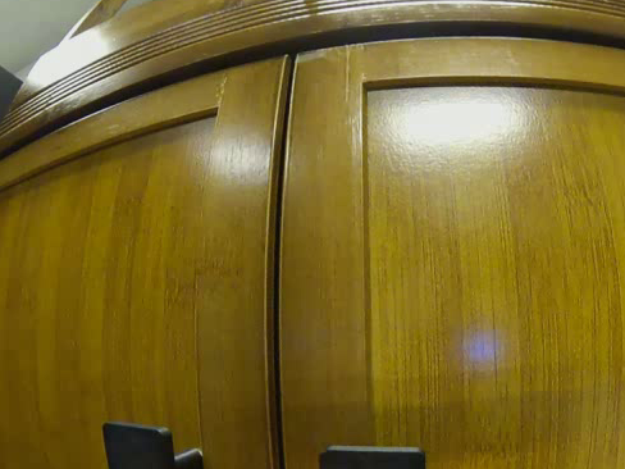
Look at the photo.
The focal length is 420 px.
- What is the distance between the camera and pixel 349,313 in mm? Just the number.
= 149
- What's the depth to pixel 619,133 in mm? Just the number.
= 139
- I need to know: is pixel 194,279 over 70 millimetres from the camera? Yes or no?
= Yes.
- ok so pixel 123,67 and pixel 401,260, which one is further away from the camera in this shot
= pixel 123,67
